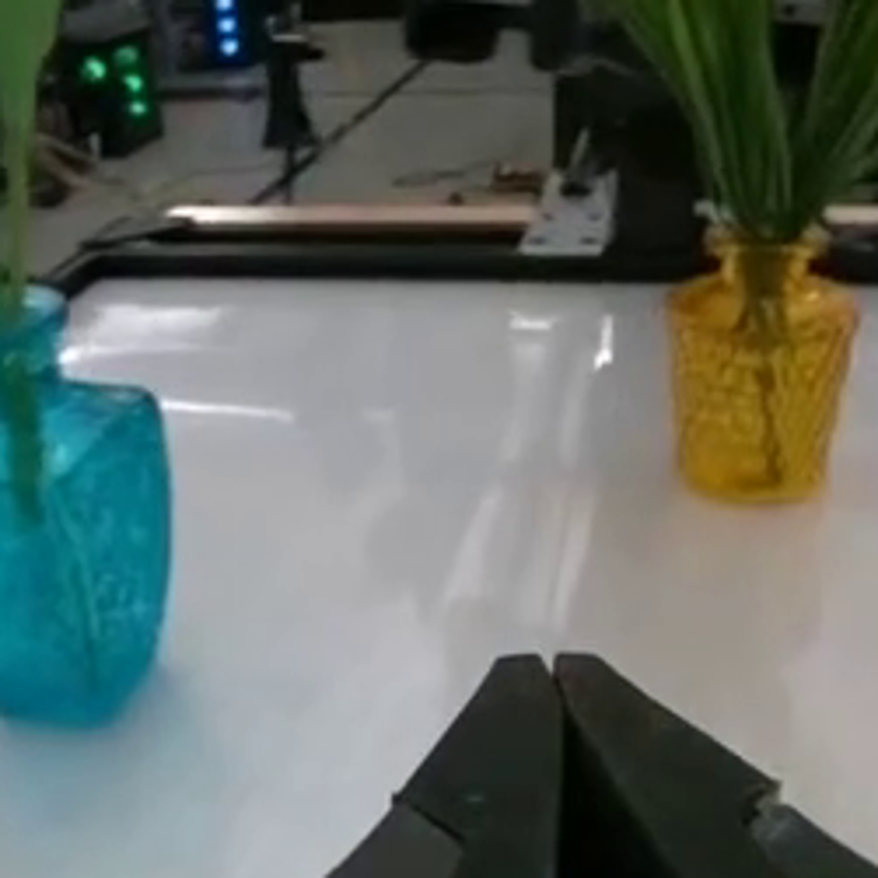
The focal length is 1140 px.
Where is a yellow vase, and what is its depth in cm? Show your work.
Location: (764, 320)
Edge pixels: (762, 246), (762, 501)
Size in the image = 501 - 246 = 255 px
True size ≈ 10.0 cm
Depth = focal length · true size / size in the image = 1140 · 10.0 / 255 = 44.7 cm
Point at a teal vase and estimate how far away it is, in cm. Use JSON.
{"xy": [19, 487], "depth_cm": 30.7}
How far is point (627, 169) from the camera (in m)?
0.665
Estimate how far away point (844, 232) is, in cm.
67.4
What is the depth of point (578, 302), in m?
0.669
